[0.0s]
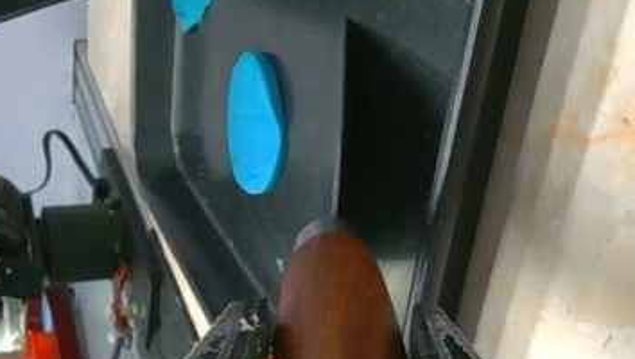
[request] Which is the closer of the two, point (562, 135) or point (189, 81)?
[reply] point (562, 135)
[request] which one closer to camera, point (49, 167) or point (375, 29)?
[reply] point (375, 29)
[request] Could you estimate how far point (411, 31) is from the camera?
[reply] 238 millimeters
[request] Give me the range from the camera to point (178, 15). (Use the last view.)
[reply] 462 millimeters
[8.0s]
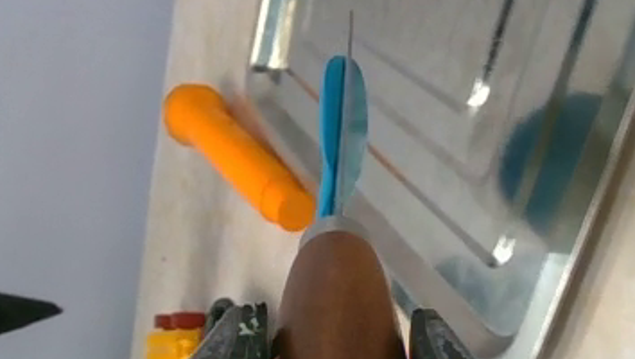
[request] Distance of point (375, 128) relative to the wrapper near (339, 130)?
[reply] 161 millimeters
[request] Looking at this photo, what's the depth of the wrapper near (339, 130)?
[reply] 224 millimeters
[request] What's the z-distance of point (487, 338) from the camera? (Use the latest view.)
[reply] 287 millimeters
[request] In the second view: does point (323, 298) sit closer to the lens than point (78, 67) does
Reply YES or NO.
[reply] YES
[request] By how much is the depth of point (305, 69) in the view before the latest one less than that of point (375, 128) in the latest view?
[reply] 72 millimeters
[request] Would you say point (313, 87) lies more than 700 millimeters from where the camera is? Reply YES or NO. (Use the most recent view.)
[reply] NO
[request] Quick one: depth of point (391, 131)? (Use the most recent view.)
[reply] 367 millimeters
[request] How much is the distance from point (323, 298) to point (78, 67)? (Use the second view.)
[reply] 757 millimeters
